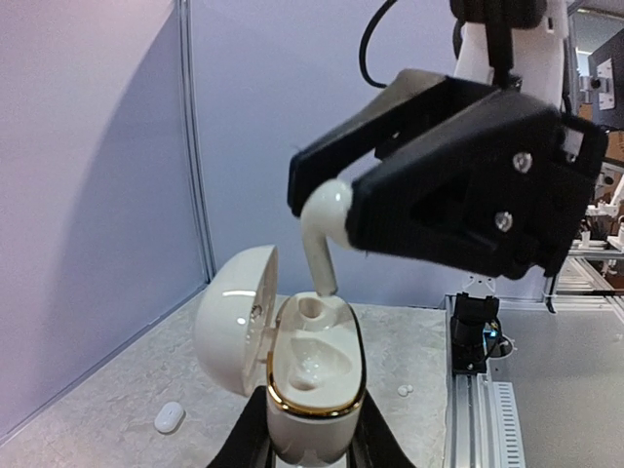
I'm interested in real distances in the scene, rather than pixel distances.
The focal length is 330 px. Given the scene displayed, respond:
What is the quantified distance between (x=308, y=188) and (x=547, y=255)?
0.329 feet

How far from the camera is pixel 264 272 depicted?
0.085 meters

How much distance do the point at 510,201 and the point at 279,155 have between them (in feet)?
2.676

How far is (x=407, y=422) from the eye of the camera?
1.509 ft

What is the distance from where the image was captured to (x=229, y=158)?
934mm

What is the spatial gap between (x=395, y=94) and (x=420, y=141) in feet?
0.125

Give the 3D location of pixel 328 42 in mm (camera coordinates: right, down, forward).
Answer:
(48, -468, 743)

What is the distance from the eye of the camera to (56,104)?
0.515 m

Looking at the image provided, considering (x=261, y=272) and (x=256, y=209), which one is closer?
(x=261, y=272)

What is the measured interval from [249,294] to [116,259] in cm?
78.4

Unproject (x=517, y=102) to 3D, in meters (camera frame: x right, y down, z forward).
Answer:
(0.066, -0.040, 0.086)

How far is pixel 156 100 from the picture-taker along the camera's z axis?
31.64 inches

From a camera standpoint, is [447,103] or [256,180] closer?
[447,103]

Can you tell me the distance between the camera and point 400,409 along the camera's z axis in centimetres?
49.0

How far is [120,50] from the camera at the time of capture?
65.1 centimetres

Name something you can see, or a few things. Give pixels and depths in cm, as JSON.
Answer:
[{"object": "white pebble-like bud", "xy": [170, 417], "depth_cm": 46.7}, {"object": "white charging case", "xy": [314, 376], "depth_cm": 6.8}, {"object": "white stemmed earbud", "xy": [325, 229], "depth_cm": 7.8}]

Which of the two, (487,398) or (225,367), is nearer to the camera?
(225,367)

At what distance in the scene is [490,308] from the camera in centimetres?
55.9
